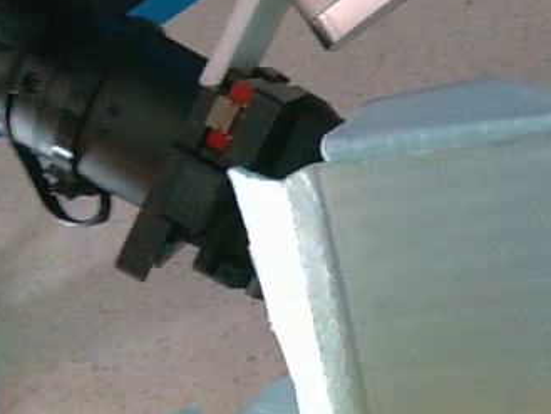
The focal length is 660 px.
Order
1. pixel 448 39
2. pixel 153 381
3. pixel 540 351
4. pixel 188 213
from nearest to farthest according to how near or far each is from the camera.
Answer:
pixel 540 351 < pixel 188 213 < pixel 153 381 < pixel 448 39

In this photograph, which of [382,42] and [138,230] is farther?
[382,42]

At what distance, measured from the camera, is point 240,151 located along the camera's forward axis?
0.19 meters

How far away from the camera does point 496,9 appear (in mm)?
474

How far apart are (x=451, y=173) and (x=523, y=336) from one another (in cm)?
2.3

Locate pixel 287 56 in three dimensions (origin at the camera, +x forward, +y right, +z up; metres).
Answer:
(0.554, 0.011, 0.125)

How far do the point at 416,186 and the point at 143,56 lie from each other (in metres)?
0.16

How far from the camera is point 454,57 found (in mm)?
468

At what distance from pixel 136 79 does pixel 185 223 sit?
0.173ft

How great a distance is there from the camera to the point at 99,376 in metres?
0.46

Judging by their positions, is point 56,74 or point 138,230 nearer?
point 138,230

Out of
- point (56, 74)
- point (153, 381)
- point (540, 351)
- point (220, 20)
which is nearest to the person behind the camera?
point (540, 351)

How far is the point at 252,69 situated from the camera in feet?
0.74

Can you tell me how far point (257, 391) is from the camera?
398 millimetres

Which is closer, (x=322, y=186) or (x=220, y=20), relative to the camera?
(x=322, y=186)

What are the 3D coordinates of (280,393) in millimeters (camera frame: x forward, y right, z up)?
(380, 3, -108)

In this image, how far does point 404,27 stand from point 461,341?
1.507 feet

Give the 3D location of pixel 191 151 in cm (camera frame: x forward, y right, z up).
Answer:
(19.1, -2.3, 1.5)

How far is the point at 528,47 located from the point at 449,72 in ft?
0.19

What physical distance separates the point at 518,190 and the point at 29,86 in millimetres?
178

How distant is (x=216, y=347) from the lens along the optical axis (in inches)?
16.90

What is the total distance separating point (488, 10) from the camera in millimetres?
477

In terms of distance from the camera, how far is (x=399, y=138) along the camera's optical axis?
0.08 metres
